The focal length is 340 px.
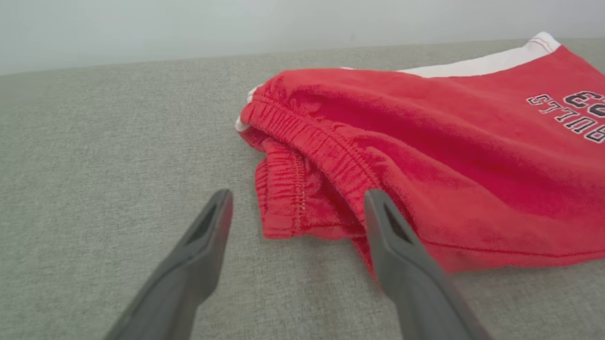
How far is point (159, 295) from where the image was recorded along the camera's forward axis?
0.222ft

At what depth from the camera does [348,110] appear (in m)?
0.17

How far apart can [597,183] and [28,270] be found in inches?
11.46

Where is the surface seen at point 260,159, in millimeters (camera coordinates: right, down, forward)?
(-26, -6, 203)

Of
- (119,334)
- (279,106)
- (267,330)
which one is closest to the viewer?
(119,334)

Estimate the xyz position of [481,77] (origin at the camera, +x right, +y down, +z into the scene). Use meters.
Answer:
(0.136, -0.070, 0.254)

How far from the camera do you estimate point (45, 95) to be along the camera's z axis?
251 millimetres

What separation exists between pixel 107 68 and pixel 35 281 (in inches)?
7.79

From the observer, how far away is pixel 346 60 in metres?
0.30

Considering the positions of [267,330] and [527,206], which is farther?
[527,206]

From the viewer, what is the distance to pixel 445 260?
0.14 metres

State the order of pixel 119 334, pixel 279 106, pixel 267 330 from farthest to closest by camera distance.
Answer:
1. pixel 279 106
2. pixel 267 330
3. pixel 119 334

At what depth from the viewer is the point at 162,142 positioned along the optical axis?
8.33 inches

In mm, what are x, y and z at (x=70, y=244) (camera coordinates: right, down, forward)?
(-117, 38, 164)

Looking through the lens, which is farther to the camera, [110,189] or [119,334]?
[110,189]

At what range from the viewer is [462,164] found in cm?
17.7

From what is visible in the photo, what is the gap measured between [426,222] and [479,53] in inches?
10.15

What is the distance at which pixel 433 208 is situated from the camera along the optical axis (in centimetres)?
13.9

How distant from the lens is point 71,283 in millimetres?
152

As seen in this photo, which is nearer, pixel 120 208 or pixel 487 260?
pixel 487 260

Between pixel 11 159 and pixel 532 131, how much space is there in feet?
1.05

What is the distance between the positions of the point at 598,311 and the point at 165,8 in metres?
0.47
